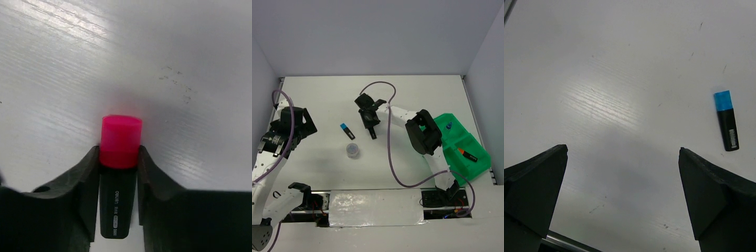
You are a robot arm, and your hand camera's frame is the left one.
Query: Judging from the image, how far is the surface at column 122, row 103 from the pink-capped highlighter at pixel column 120, row 141? (Unit: cm)
Result: Approx. 2.6cm.
Query: Judging from the image, how far is the surface at column 55, row 36 from the surface at column 50, row 175? (Unit: cm)
Result: Approx. 10.1cm.
Query: Judging from the image, how far is the surface at column 117, row 131 from the surface at column 235, row 69? (Unit: cm)
Result: Approx. 8.2cm.
Query: Judging from the image, how far is the surface at column 177, row 105 from the surface at column 176, row 13? (Unit: cm)
Result: Approx. 5.5cm.
Query: Which of these two is further from the camera: the surface at column 50, row 175, the surface at column 177, row 105?
Result: The surface at column 50, row 175.
Query: Give me the depth of the pink-capped highlighter at pixel column 120, row 141. (Unit: cm)
Result: Approx. 12.8cm.
Query: Which is further off, the surface at column 176, row 13 or the surface at column 122, row 103?
Result: The surface at column 122, row 103.
